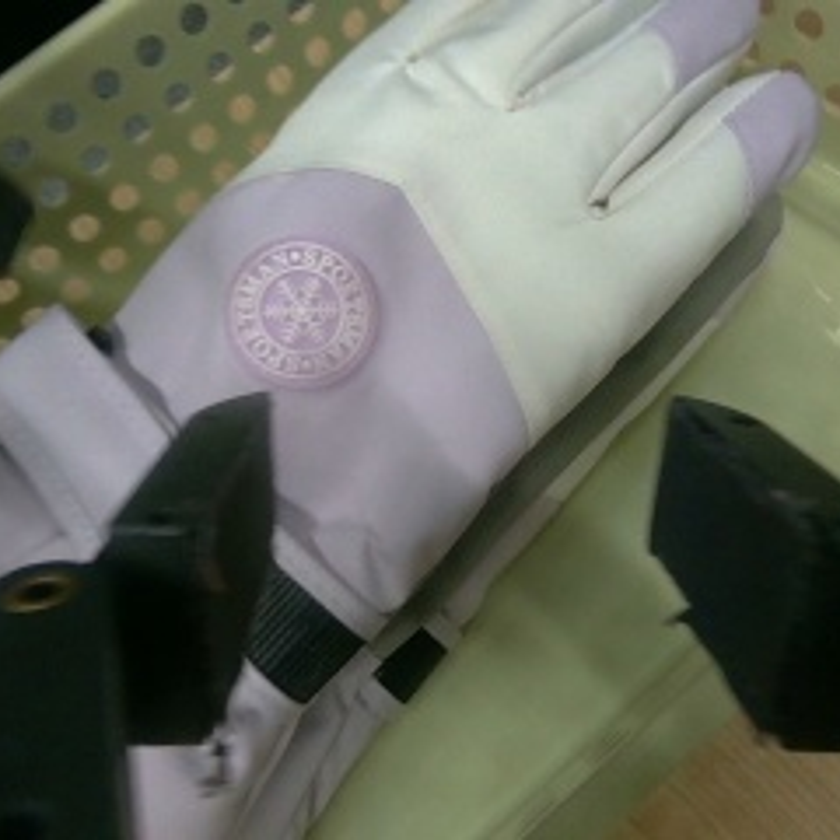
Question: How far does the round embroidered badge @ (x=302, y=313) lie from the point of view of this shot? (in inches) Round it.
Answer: Approximately 5 in.

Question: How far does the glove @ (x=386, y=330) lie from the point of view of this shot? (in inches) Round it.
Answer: Approximately 5 in.

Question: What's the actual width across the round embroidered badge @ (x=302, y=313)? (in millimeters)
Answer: About 28 mm.

